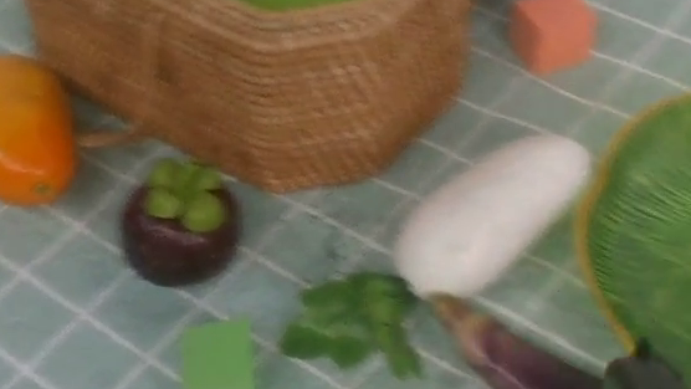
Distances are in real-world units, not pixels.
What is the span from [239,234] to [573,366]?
0.182m

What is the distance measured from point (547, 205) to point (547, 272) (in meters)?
0.039

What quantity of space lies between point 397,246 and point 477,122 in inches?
5.05

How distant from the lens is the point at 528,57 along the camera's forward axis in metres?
0.698

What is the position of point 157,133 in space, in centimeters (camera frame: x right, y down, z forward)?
(-11.2, -3.6, 66.5)

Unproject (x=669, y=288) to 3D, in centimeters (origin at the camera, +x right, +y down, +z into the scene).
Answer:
(16.4, 4.8, 58.2)

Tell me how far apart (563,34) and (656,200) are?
13.0 cm

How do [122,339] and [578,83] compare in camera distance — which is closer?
[122,339]

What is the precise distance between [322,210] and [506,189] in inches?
4.43

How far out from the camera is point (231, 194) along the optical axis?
1.922ft

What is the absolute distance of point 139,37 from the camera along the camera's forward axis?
1.978ft

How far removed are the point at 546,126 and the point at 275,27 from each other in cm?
19.8

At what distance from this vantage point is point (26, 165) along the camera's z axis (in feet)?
1.993

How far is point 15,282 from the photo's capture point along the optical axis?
607 mm

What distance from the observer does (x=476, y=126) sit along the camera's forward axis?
67.0 centimetres

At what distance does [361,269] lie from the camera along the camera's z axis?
0.602m

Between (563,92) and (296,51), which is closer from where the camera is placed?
(296,51)

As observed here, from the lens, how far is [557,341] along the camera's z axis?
56.5 centimetres

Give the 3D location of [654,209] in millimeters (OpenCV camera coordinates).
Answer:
(162, 8, 604)

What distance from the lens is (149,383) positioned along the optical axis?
560 millimetres
